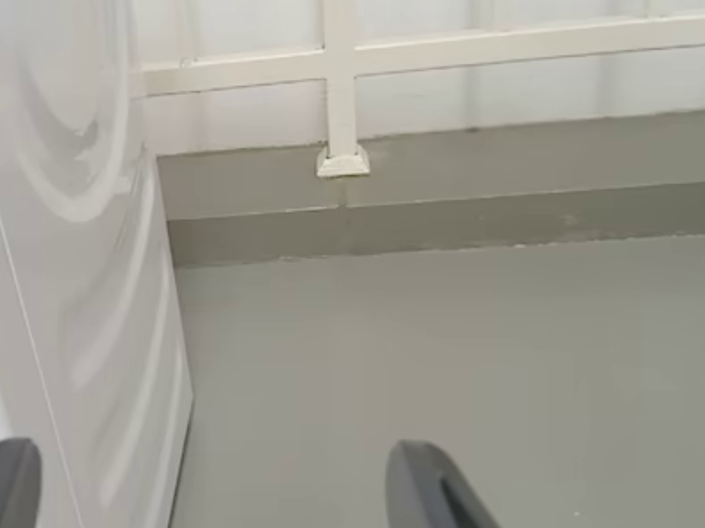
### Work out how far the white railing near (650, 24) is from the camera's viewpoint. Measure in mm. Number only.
1226

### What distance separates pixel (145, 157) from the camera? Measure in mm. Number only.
742

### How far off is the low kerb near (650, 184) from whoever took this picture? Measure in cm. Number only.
117.0

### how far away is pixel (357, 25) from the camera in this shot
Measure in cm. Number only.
126.1

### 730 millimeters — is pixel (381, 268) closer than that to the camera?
No

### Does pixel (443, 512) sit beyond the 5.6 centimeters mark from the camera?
Yes

